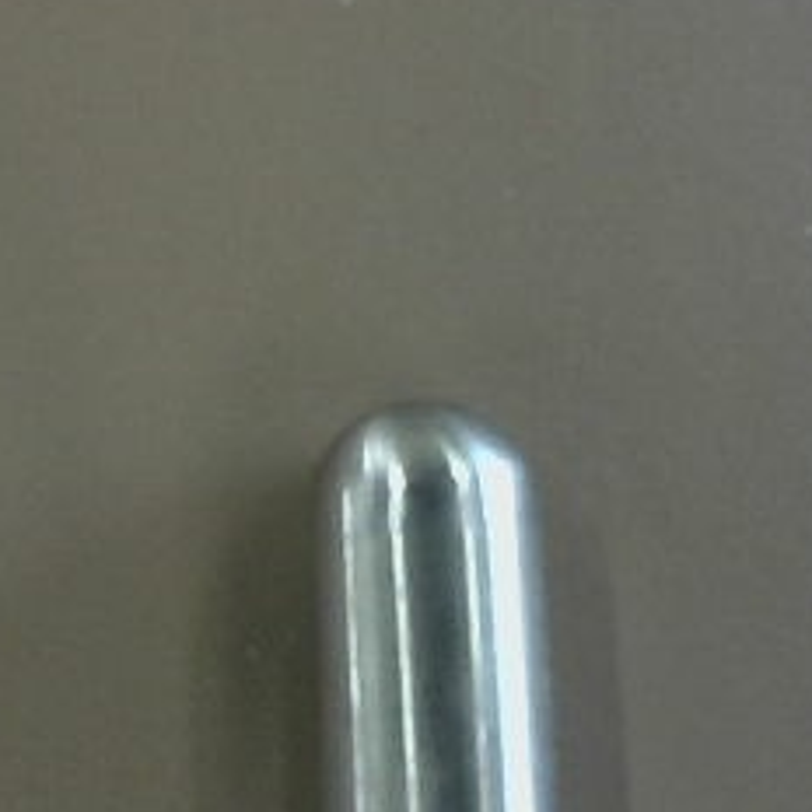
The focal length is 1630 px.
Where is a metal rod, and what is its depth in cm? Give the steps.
Position in the image: (442, 785)
Endpoints: (333, 760), (546, 748)
Size in the image = sqrt((546 - 333)^2 + (760 - 748)^2) = 213 px
Actual size ≈ 2.4 cm
Distance from the camera = focal length * actual size / size in the image = 1630 * 2.4 / 213 = 18.4 cm
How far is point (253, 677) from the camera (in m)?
0.179
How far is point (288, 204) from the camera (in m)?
0.185
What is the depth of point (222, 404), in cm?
18.2
